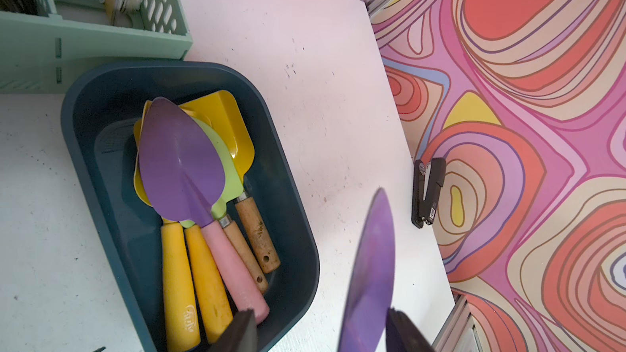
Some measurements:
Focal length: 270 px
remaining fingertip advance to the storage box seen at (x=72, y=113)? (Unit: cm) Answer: 11.1cm
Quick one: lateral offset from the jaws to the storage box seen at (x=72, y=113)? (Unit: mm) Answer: Left 161mm
